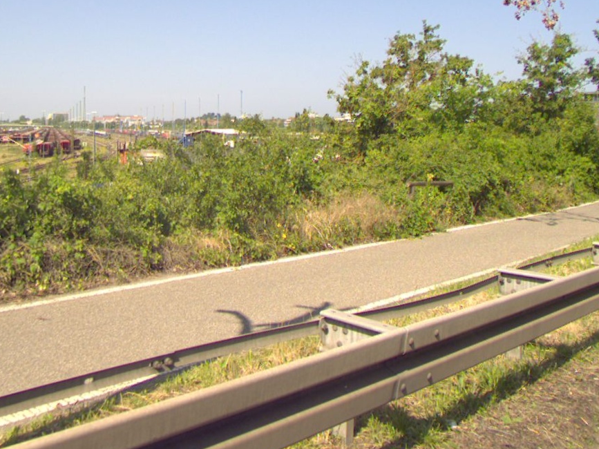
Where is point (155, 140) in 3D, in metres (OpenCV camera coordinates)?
(-1.79, -0.99, 8.38)

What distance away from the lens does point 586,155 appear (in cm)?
2222

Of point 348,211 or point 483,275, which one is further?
point 348,211

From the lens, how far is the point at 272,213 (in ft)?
30.0

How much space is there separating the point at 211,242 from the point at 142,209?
2.88 ft

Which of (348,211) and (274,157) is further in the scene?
(274,157)

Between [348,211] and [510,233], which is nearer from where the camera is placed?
[348,211]

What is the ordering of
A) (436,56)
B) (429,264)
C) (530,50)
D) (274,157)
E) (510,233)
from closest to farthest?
(429,264) < (274,157) < (510,233) < (436,56) < (530,50)

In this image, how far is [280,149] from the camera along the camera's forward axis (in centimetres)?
1076

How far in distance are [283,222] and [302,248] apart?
1.69 ft

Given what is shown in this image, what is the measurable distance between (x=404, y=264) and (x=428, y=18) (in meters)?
23.3

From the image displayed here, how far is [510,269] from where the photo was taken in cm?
822

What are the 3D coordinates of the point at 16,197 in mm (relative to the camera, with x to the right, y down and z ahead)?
(-2800, -238, 6457)

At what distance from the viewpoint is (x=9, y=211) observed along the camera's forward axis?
6.14 metres

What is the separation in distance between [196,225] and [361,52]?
14114mm

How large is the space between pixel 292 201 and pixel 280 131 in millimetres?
1503

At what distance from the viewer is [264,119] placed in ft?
37.7

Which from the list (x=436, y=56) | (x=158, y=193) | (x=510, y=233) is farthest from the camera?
(x=436, y=56)

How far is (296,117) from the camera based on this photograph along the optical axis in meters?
12.9

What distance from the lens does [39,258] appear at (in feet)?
19.8

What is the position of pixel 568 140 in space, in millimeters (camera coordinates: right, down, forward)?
(7921, -2516, 22666)

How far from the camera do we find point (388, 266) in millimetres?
8398

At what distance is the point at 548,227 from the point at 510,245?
9.64 ft
